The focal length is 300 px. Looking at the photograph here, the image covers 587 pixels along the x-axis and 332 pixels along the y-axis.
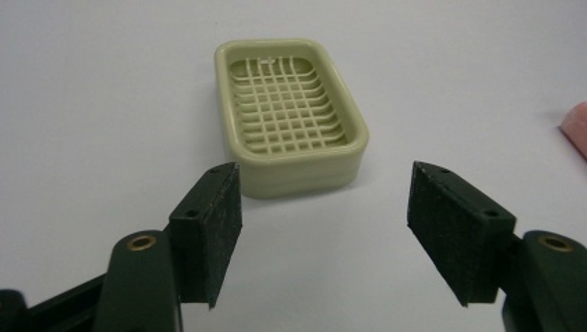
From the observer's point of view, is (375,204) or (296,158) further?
(375,204)

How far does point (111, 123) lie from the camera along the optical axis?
8.07 inches

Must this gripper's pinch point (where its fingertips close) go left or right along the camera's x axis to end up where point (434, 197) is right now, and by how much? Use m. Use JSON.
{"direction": "right", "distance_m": 0.030}

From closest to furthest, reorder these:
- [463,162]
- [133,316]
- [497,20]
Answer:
[133,316] → [463,162] → [497,20]

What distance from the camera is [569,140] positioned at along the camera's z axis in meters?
0.242

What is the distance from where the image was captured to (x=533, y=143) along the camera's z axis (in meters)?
0.236

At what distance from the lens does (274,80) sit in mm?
226

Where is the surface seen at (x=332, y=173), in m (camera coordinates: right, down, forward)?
(0.024, 0.005, 0.179)

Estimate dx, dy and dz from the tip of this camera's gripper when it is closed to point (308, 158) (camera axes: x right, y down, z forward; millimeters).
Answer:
(-2, -11, 52)

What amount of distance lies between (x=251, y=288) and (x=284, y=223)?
4.0 cm

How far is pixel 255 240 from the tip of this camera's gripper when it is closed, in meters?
0.070

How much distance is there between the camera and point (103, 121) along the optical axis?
206mm

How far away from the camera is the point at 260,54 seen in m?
0.232

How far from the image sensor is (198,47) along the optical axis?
0.889ft

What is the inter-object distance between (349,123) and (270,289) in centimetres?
10.7

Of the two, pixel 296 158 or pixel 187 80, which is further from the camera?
pixel 187 80

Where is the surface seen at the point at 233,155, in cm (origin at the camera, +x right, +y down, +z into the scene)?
(-3.2, -0.5, 16.3)

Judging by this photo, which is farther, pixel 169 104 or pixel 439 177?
pixel 169 104

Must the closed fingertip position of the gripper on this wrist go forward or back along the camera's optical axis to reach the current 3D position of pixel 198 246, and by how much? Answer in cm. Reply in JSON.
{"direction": "back", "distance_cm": 4.4}

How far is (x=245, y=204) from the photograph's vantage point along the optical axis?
0.583 feet

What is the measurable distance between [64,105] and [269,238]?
0.577 feet

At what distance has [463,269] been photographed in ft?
0.244

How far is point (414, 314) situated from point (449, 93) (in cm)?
19.8

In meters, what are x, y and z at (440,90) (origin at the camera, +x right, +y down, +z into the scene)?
(0.134, -0.067, 0.268)

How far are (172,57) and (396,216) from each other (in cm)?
22.2

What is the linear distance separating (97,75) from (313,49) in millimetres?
171

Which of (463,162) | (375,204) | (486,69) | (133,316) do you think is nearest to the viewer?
(133,316)
